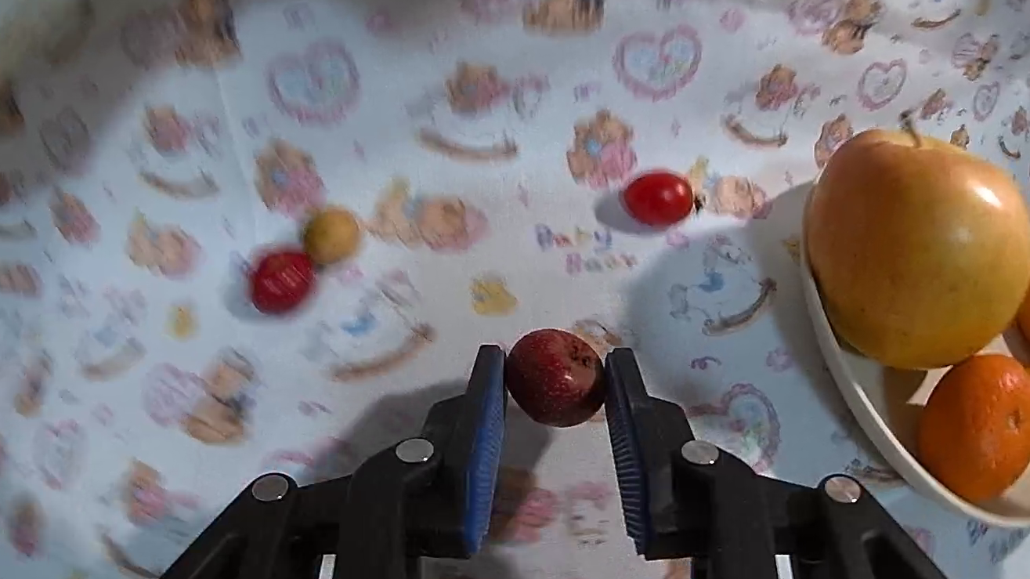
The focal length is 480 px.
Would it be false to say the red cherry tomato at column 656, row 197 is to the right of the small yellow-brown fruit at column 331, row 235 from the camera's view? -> no
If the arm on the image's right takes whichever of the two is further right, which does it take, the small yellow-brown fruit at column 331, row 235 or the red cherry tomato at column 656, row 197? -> the red cherry tomato
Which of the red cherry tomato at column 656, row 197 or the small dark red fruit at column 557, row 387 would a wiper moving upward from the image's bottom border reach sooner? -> the small dark red fruit
